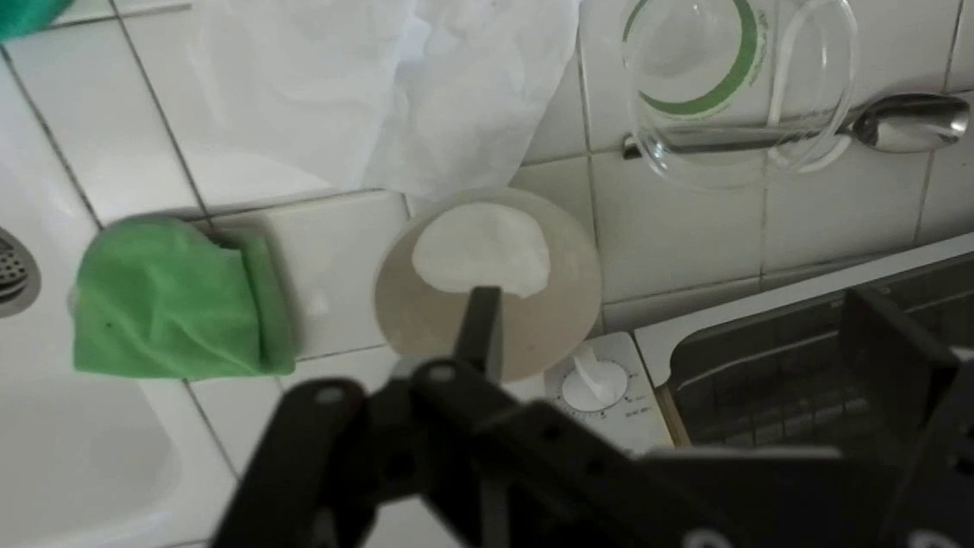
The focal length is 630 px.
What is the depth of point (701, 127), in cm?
37.8
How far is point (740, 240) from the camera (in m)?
0.424
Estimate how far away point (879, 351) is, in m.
0.142
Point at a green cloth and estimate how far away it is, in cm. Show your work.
Location: (182, 313)
Endpoints: (77, 296), (283, 300)
Apparent size = √((283 - 77)² + (300 - 296)²) = 206 px
Actual size ≈ 11.5 cm
Distance from the camera = focal length × actual size / apparent size = 630 × 11.5 / 206 = 35.2 cm
